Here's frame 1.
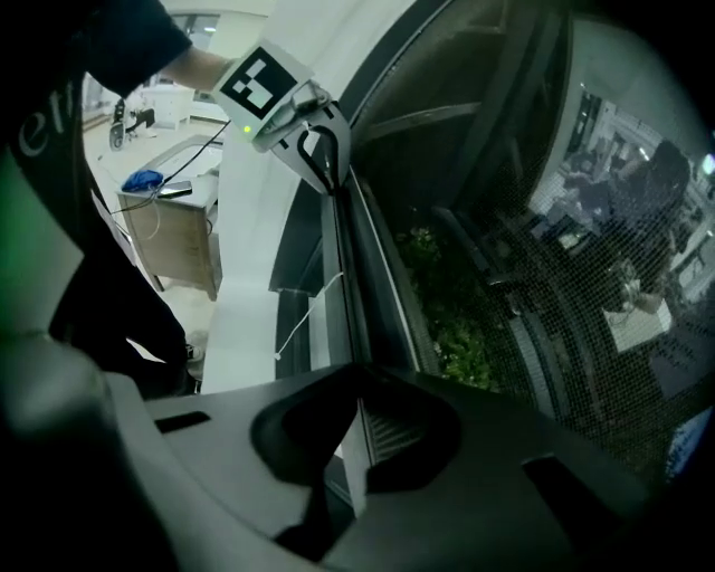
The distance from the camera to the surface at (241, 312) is 704mm.
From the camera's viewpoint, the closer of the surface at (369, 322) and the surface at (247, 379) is the surface at (369, 322).
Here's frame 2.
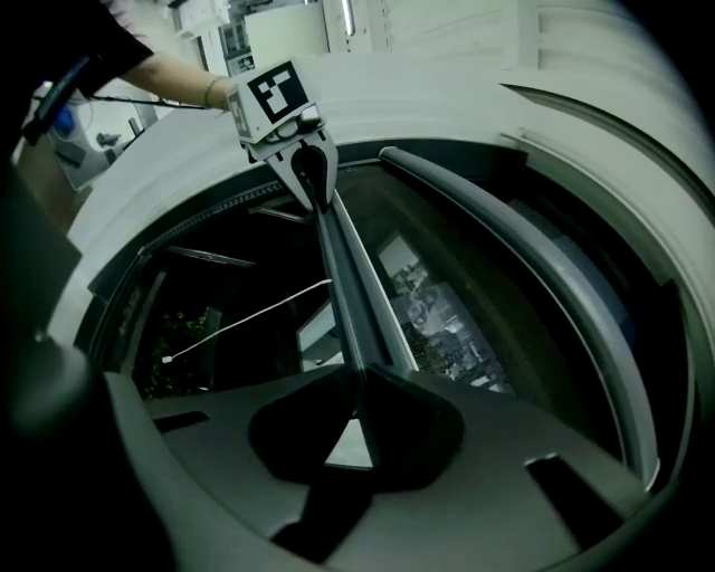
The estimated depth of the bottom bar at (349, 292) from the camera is 138mm.
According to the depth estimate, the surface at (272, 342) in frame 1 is 701mm from the camera.
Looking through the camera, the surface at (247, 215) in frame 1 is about 472mm away.
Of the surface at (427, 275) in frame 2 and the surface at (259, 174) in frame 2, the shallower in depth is the surface at (427, 275) in frame 2.
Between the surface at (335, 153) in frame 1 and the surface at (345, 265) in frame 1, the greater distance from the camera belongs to the surface at (335, 153) in frame 1.
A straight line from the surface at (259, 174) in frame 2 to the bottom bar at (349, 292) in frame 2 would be 404mm long.
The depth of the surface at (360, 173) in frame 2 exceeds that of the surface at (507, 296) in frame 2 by 192mm.
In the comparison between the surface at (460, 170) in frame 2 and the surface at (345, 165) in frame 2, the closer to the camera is the surface at (345, 165) in frame 2.
